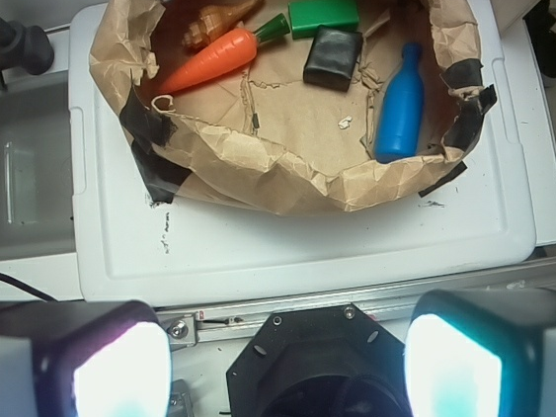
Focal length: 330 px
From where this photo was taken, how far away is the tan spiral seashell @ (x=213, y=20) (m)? It's about 0.269 meters away.
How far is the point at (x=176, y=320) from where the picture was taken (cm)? Close to 27.3 centimeters.
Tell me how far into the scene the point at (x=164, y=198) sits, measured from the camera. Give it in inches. Roughly 11.0 inches from the viewpoint.
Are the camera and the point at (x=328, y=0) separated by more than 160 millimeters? yep
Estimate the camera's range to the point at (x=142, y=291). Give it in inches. Around 10.8 inches.
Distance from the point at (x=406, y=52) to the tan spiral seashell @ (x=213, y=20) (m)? Looks like 0.167 meters.
